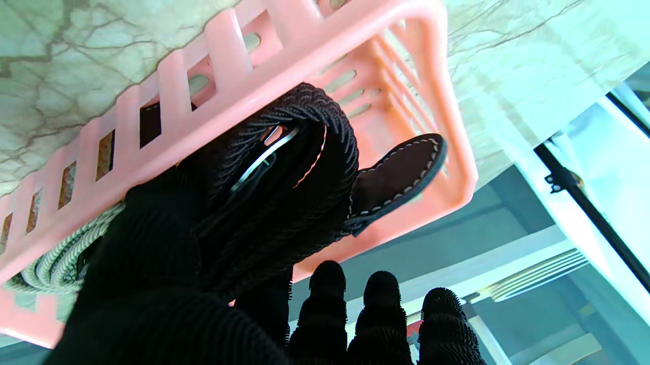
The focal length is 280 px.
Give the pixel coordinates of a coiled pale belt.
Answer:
[55,259]

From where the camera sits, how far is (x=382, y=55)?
134mm

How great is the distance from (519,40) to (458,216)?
424 millimetres

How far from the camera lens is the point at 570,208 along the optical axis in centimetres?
53.7

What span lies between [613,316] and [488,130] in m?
0.462

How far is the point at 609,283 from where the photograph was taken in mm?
482

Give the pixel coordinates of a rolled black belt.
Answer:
(284, 172)

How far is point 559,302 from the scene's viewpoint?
468 millimetres

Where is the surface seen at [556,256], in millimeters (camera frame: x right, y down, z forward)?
(440, 119, 506)

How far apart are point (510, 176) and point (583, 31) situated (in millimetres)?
469

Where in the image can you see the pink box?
(314, 66)

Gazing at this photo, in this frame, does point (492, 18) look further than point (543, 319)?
No

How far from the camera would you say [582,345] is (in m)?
0.437

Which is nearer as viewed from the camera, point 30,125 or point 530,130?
point 30,125

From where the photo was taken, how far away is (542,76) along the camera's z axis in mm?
224

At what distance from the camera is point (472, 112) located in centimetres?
23.3

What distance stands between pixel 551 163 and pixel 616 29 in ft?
1.234

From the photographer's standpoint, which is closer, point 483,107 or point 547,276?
point 483,107

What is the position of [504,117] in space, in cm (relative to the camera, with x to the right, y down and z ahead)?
(17.8, -7.1, 26.4)

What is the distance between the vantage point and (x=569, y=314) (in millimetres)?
459
